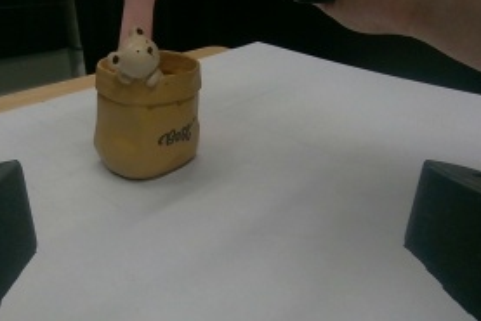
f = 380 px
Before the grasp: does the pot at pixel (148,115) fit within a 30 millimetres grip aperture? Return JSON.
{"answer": false}
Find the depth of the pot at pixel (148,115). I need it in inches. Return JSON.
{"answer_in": 10.3}
